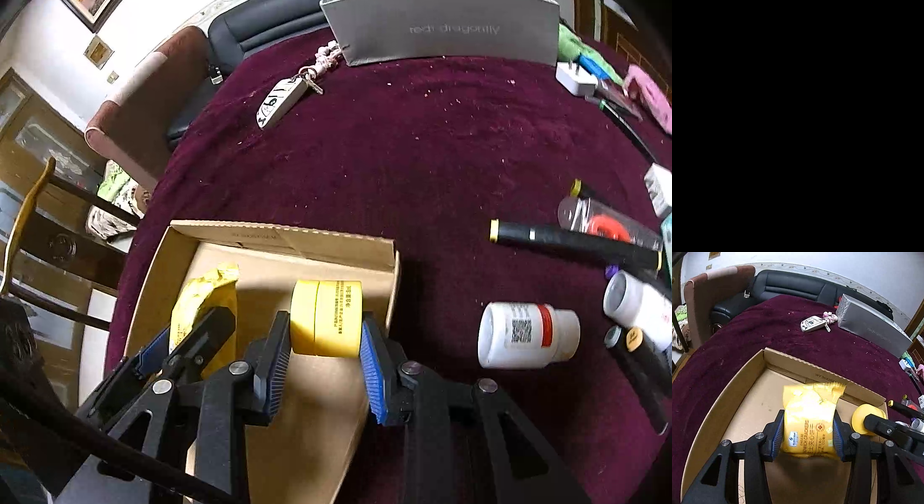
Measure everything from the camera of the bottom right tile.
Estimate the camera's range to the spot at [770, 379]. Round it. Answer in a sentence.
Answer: Along the camera's viewing axis, the spot at [770, 379] is 7 inches out.
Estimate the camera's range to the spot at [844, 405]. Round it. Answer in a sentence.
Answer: Along the camera's viewing axis, the spot at [844, 405] is 7 inches out.
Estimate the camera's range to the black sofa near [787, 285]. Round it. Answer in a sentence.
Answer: Along the camera's viewing axis, the black sofa near [787, 285] is 39 inches out.
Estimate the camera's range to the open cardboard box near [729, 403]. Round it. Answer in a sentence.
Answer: Along the camera's viewing axis, the open cardboard box near [729, 403] is 5 inches out.
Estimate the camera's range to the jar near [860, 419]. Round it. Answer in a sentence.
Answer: Along the camera's viewing axis, the jar near [860, 419] is 5 inches out.
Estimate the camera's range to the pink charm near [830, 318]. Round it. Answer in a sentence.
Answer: Along the camera's viewing axis, the pink charm near [830, 318] is 13 inches out.
